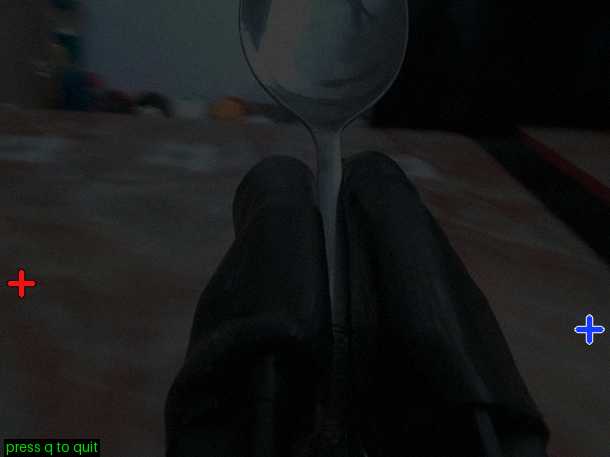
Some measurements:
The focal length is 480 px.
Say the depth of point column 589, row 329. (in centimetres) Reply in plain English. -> 33.6 centimeters or so.
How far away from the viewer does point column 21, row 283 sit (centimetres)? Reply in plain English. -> Around 35.3 centimeters.
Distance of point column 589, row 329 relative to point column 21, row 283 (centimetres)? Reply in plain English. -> Best guess: 41.7 centimeters.
